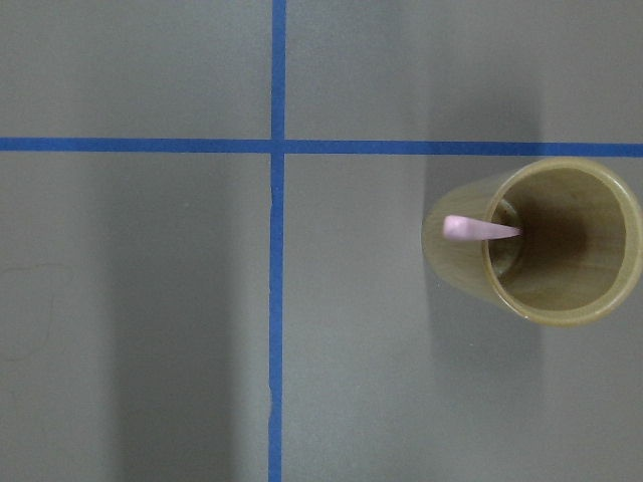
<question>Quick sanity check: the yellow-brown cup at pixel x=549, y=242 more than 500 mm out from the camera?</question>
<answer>No</answer>
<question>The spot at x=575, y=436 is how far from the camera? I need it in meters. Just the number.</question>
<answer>0.357</answer>
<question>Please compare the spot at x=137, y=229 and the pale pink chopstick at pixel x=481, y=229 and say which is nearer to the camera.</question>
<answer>pale pink chopstick at pixel x=481, y=229</answer>
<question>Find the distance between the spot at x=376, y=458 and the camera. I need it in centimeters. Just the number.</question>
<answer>35.4</answer>
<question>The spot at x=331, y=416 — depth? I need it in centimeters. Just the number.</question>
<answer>35.2</answer>
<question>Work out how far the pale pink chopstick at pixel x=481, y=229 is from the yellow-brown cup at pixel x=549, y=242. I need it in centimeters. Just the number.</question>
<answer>10.9</answer>
